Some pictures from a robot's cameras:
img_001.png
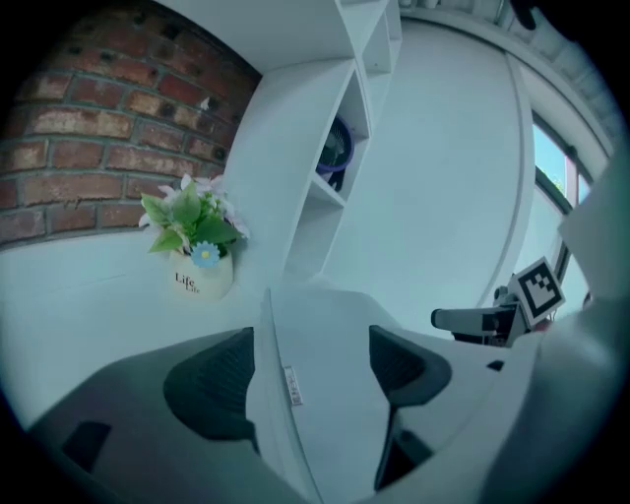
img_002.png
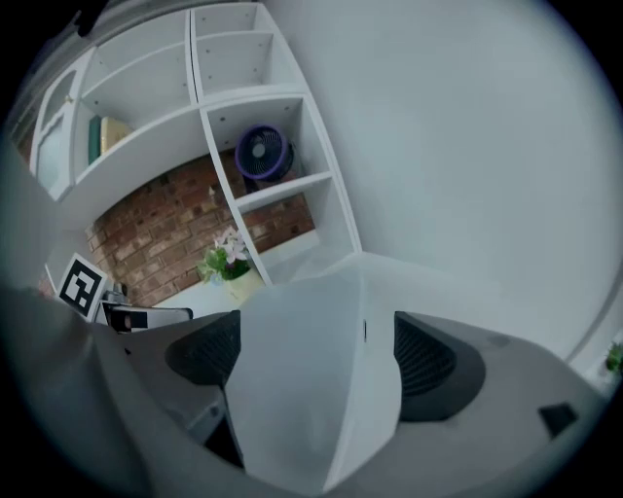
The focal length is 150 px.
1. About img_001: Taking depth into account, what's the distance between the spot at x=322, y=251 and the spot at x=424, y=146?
Approx. 61.9 cm.
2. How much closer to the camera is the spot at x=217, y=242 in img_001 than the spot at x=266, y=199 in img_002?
18.9 cm.
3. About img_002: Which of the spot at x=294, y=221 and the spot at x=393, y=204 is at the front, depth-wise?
The spot at x=393, y=204.
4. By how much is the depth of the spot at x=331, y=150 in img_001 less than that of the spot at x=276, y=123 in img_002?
7.8 cm.
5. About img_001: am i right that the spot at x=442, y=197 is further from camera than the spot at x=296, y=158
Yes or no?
Yes.
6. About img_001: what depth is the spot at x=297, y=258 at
Approx. 54.5 cm.
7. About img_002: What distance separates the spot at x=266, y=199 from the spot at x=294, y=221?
Approx. 31.1 cm.
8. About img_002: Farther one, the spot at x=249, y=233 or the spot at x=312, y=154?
The spot at x=249, y=233.
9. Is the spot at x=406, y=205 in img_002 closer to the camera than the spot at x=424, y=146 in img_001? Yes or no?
Yes.
